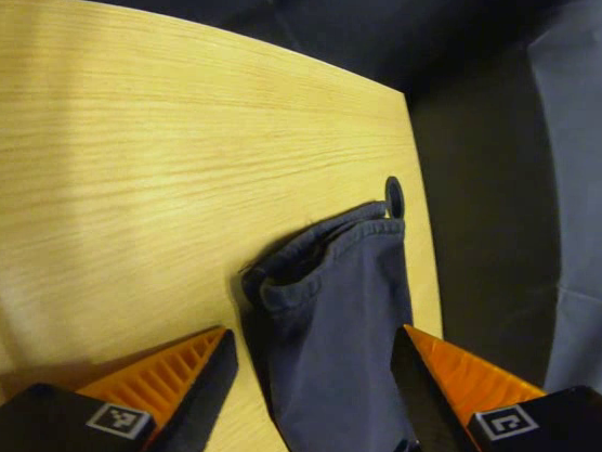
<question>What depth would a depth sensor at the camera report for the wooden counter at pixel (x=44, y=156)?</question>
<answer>11.1cm</answer>
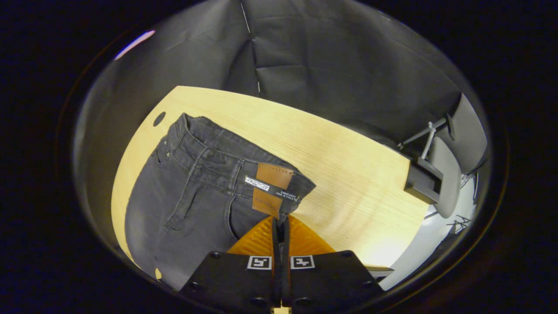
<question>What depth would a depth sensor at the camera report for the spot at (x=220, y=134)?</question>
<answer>19.3cm</answer>
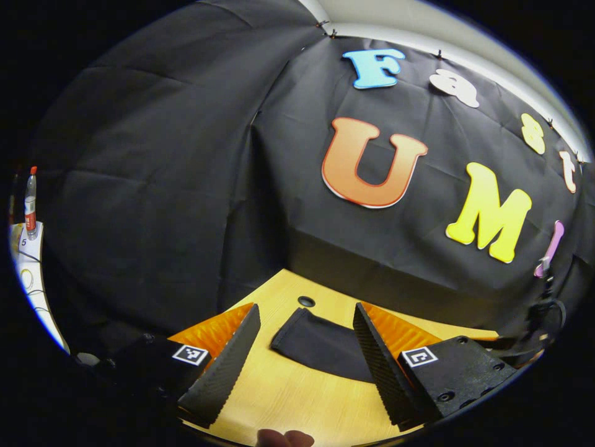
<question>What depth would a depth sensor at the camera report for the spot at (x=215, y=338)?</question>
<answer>9.2cm</answer>
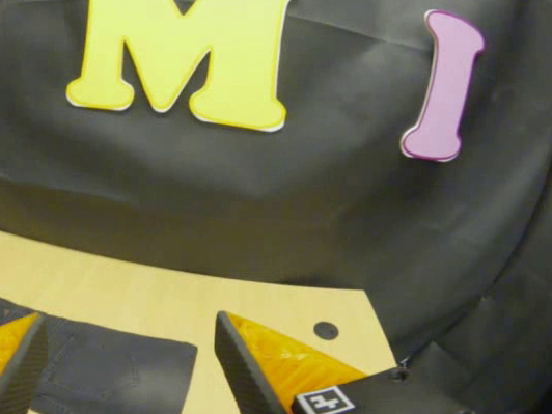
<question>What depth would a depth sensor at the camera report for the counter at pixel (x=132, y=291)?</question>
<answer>59.3cm</answer>
